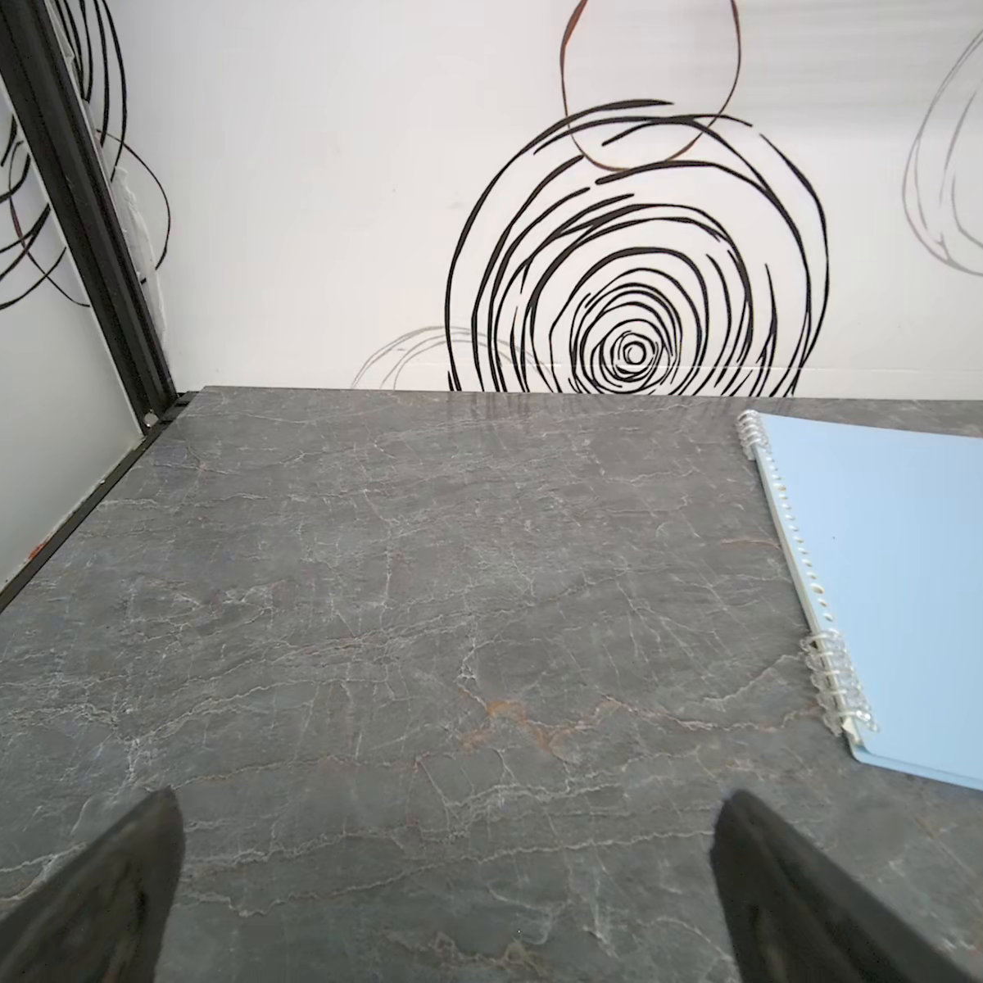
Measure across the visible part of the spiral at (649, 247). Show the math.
Physical size ≈ 29.1 cm
Edges: (457, 245), (826, 249)
Size in pixels = √((826 - 457)² + (249 - 245)²) = 369 px
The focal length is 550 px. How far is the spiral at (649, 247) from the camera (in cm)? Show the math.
Distance from the camera = focal length · physical size / size in pixels = 550 · 29.1 / 369 = 43.4 cm
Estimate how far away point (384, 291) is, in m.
0.473
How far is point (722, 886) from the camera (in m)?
0.092
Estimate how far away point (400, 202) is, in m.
0.438
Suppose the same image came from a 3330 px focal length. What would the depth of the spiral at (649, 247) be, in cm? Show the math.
Distance from the camera = focal length · physical size / size in pixels = 3330 · 29.1 / 369 = 262.6 cm
